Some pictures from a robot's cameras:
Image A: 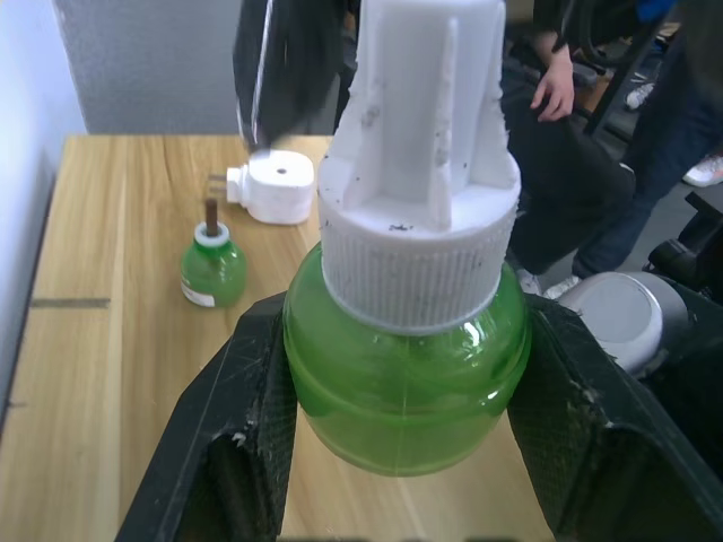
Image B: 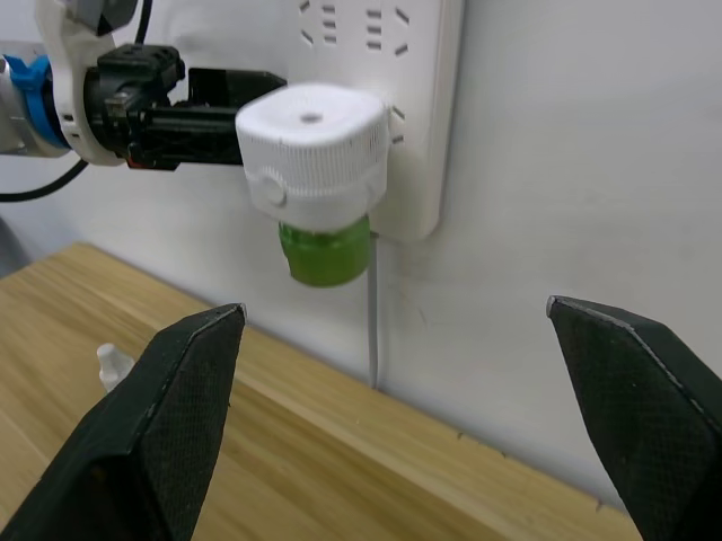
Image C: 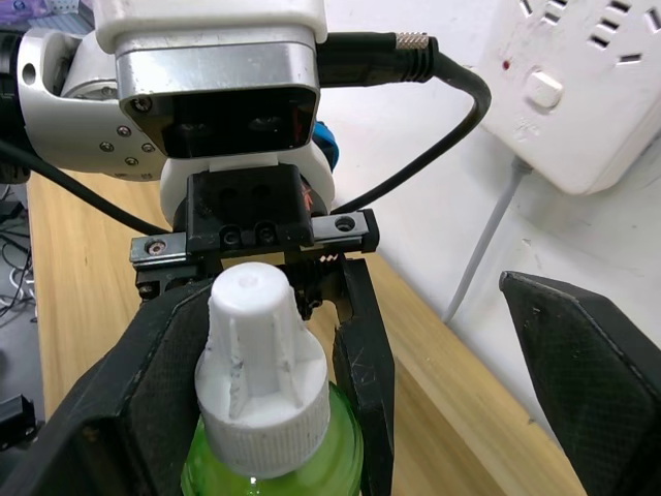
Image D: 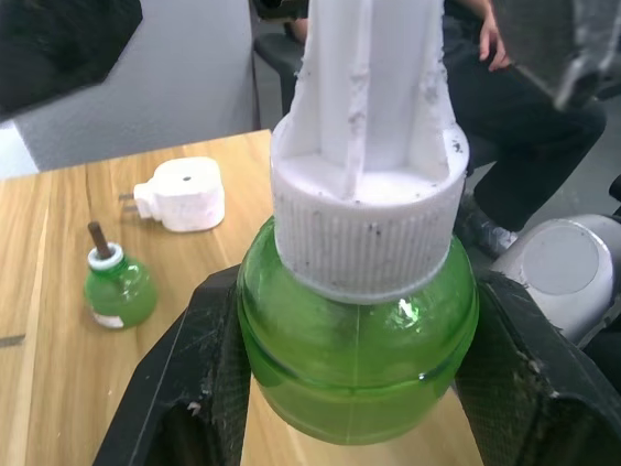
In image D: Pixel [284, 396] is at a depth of 0.07 m.
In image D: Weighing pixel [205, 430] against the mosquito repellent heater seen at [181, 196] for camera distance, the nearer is pixel [205, 430].
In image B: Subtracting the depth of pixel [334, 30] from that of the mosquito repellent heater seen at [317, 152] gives -0.04 m.
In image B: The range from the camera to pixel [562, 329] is 0.10 m.
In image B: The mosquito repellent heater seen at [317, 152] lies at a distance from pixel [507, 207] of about 0.12 m.
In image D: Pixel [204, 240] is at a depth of 0.37 m.
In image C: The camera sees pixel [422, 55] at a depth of 0.10 m.
